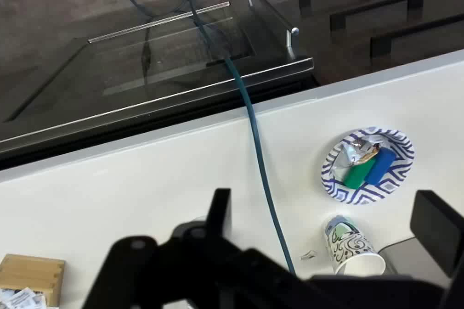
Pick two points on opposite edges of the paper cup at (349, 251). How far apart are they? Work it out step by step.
Actual size ≈ 7.4 cm
Endpoints: (332, 265), (365, 238)
Apparent size = √((365 - 332)² + (265 - 238)²) = 43 px
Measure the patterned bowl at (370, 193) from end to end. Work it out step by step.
Actual size ≈ 14.8 cm
Endpoints: (332, 197), (403, 133)
Apparent size = √((403 - 332)² + (197 - 133)²) = 96 px
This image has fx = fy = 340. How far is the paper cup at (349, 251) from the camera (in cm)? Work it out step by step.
Distance from the camera = focal length × actual size / apparent size = 340 × 7.4 / 43 = 58.5 cm
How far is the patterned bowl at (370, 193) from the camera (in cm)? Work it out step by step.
Distance from the camera = focal length × actual size / apparent size = 340 × 14.8 / 96 = 52.4 cm
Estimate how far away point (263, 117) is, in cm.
49.9
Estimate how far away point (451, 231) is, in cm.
12.8
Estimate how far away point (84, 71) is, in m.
0.84
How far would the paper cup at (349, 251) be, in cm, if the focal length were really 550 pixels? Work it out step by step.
Distance from the camera = focal length × actual size / apparent size = 550 × 7.4 / 43 = 94.7 cm
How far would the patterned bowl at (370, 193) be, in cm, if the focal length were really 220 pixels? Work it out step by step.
Distance from the camera = focal length × actual size / apparent size = 220 × 14.8 / 96 = 33.9 cm
